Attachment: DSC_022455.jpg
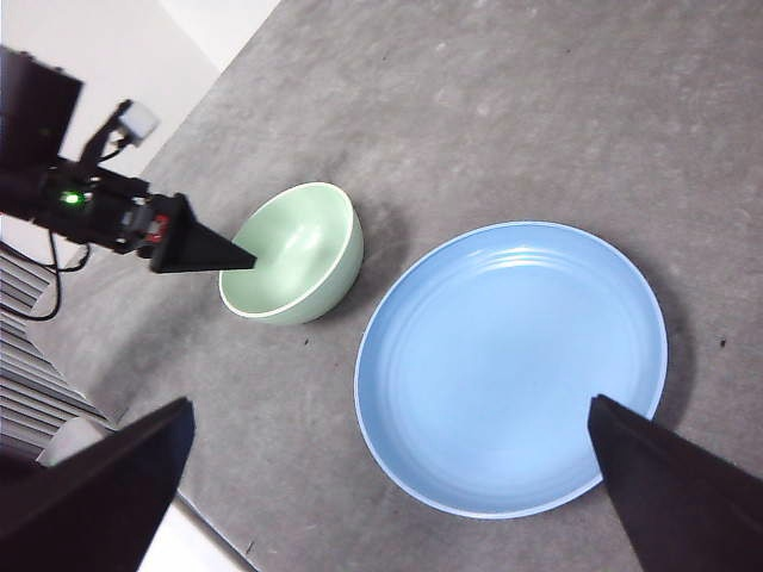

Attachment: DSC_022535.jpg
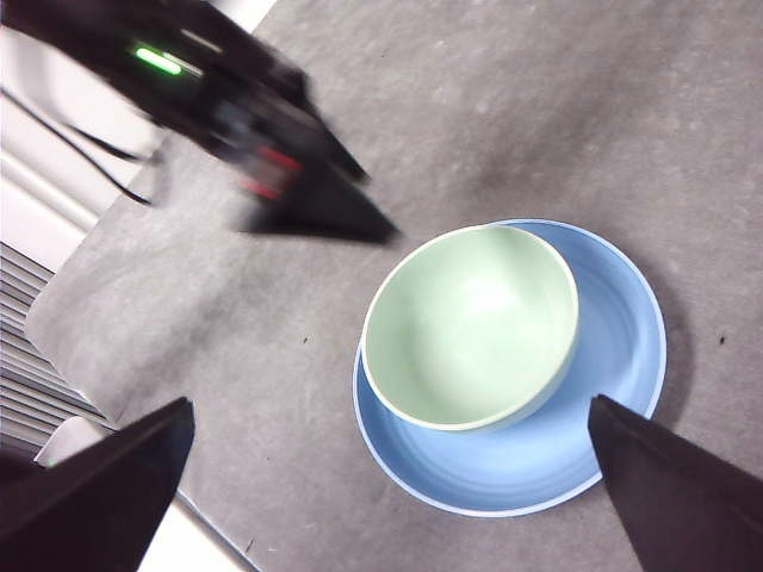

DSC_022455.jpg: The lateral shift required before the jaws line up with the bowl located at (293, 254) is 95 millimetres to the left.
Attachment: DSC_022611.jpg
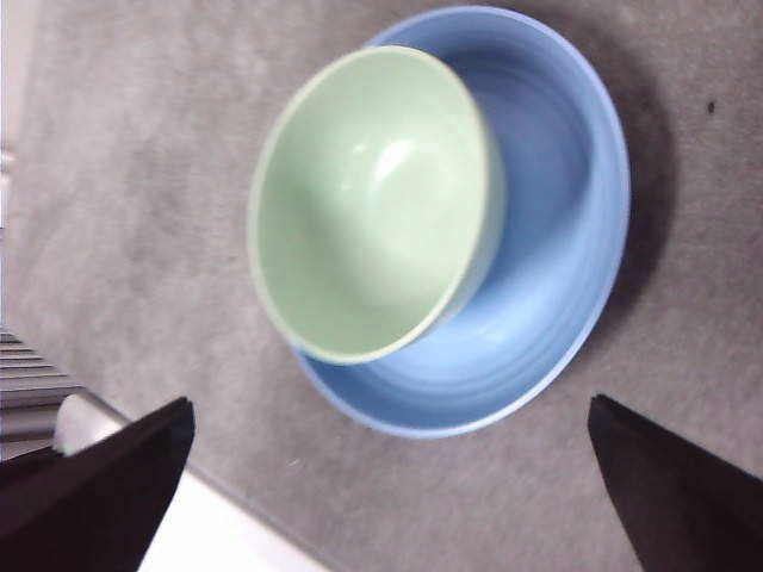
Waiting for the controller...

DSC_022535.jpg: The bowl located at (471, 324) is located 257 millimetres from the end effector's fingertips.
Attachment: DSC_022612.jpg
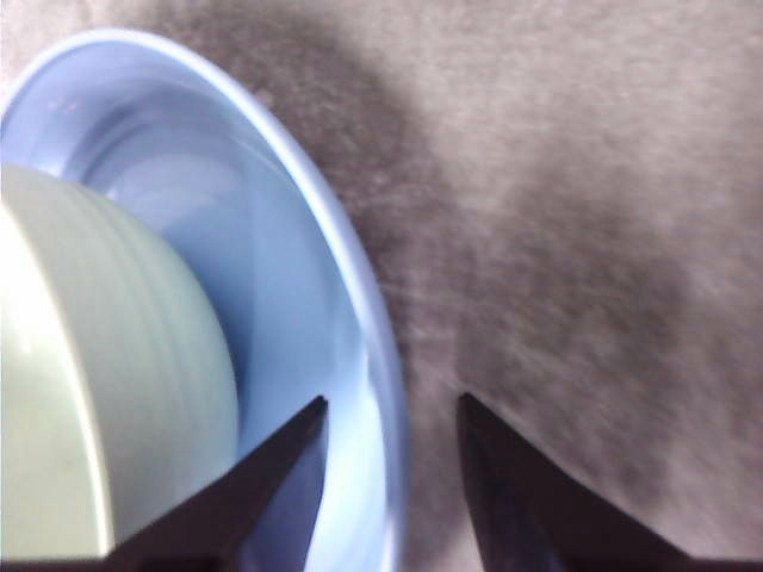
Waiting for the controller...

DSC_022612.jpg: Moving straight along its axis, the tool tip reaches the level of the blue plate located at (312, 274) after 19 millimetres.
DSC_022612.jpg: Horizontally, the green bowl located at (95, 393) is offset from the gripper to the left.
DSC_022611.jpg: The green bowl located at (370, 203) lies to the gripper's left.
